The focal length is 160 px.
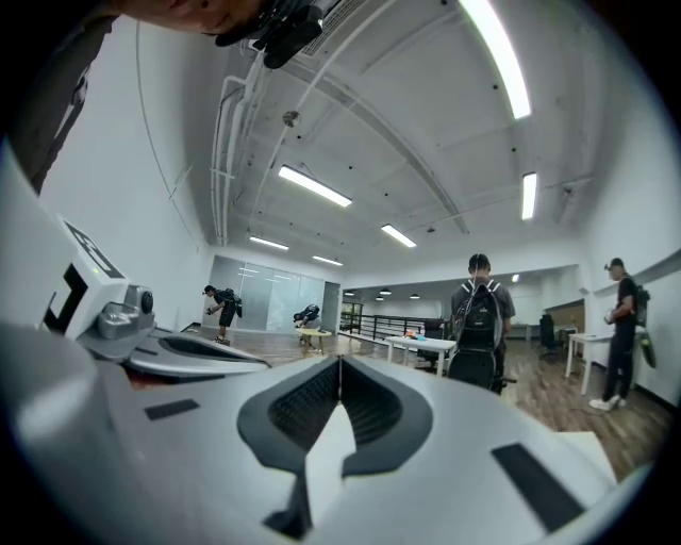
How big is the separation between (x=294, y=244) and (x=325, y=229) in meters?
1.575

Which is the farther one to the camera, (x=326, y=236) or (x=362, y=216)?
(x=326, y=236)

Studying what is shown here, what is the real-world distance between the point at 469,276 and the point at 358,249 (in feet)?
12.971

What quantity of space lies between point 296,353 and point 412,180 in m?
4.319

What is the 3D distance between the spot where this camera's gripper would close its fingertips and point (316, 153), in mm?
3149

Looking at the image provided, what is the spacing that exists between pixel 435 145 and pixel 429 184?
75.3cm

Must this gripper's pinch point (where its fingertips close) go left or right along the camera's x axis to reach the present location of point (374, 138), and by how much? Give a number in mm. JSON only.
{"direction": "right", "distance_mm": 483}

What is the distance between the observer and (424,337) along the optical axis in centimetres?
209.5

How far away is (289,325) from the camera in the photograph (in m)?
5.528

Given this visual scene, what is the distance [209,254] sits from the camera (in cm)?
411.8

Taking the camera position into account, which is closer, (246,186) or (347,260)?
(246,186)

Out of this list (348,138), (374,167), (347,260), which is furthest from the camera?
(347,260)

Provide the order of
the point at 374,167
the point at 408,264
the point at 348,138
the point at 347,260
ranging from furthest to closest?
1. the point at 347,260
2. the point at 408,264
3. the point at 374,167
4. the point at 348,138

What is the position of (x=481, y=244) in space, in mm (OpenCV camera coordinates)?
(3517, -808, 3278)

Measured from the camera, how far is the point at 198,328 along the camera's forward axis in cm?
353.9

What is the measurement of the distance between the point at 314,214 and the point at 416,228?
2.670m

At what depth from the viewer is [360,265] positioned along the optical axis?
6.507 metres

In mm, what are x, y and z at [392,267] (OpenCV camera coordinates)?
(1702, -288, 5347)

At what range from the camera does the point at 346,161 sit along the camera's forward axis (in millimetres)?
2472

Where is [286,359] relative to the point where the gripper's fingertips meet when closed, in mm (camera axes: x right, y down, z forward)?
(-1103, 1610, 2811)

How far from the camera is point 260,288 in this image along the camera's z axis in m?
5.085

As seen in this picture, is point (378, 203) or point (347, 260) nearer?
point (378, 203)

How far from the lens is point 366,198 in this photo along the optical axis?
3.380m

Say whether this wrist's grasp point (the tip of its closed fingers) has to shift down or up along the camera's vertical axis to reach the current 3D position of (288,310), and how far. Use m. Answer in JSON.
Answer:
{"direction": "down", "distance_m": 1.186}

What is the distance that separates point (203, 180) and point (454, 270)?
6007 millimetres

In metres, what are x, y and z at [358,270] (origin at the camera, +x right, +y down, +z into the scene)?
(0.648, -0.215, 6.561)

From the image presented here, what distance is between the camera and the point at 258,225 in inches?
185.26
